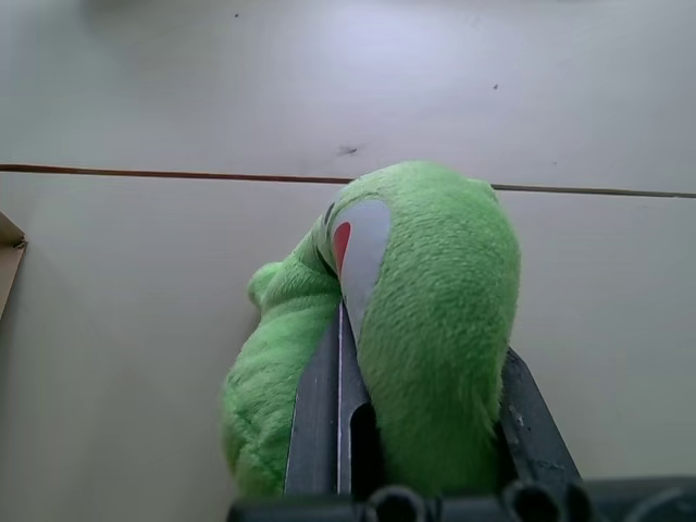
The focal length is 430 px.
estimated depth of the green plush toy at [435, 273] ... 6 cm
